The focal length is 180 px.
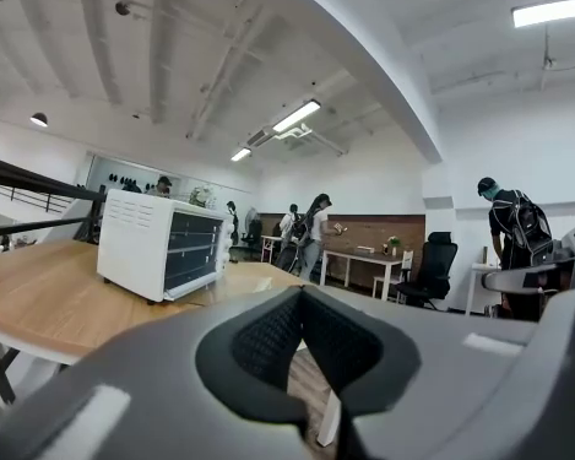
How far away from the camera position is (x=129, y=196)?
41.0cm

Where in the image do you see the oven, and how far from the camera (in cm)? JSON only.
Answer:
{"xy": [153, 243], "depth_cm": 40.3}

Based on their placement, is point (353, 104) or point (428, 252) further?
point (353, 104)

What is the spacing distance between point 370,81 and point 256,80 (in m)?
2.57

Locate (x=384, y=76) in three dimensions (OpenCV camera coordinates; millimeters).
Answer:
(688, -1071, 926)

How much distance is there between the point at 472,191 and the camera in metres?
1.81

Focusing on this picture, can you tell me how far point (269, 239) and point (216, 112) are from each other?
11.110 ft

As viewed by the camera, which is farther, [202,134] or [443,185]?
[202,134]

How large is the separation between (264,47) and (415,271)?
415.9 cm

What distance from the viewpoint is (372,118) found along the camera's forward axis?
9.344ft

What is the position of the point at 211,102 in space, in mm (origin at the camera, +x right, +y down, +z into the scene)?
(-1676, -2632, 3203)

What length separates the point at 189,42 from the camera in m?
1.85

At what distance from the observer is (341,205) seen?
3.75m

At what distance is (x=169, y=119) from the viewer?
14.415ft

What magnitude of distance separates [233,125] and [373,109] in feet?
11.54

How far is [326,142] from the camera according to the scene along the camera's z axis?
3327mm

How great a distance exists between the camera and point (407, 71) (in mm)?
1213

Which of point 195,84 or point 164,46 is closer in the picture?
point 164,46
